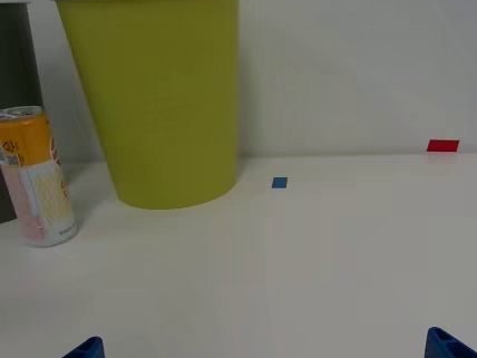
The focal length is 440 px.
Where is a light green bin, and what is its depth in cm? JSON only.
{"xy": [162, 98], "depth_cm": 44.6}
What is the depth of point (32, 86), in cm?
49.3
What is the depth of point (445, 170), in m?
0.584
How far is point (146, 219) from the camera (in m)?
0.492
